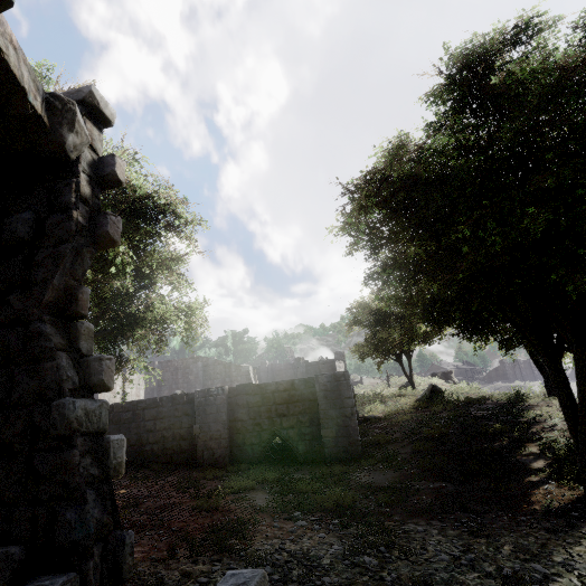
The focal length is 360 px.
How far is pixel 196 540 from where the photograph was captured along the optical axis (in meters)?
6.31

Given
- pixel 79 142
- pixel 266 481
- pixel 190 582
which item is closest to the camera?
pixel 79 142

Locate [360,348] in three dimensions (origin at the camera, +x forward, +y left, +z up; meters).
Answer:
(33.54, -6.24, -5.27)

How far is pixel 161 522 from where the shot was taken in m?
7.61

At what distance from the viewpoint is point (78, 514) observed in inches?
109

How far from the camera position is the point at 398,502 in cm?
835

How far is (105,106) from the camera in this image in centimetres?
458

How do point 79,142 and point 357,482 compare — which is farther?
point 357,482

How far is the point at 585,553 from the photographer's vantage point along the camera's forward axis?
5658 millimetres

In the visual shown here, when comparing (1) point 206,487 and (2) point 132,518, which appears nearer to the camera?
(2) point 132,518

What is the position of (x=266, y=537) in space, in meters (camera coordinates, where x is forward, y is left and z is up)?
(6.78, 0.52, -4.81)

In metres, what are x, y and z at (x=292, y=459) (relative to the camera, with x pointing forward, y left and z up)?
(13.37, 0.04, -6.36)

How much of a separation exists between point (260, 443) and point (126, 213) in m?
9.51

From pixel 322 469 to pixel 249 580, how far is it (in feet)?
31.8

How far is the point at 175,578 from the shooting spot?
524 cm

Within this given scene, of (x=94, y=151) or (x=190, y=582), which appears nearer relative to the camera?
(x=94, y=151)

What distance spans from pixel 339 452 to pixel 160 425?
7.41m

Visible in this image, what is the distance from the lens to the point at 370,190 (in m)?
7.34

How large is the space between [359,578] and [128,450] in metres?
12.3

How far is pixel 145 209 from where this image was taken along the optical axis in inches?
410

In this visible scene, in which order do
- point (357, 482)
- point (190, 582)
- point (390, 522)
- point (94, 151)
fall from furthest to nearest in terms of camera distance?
point (357, 482) > point (390, 522) > point (190, 582) > point (94, 151)

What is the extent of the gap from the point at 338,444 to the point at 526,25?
12539 millimetres

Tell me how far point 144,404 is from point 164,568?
33.6 ft
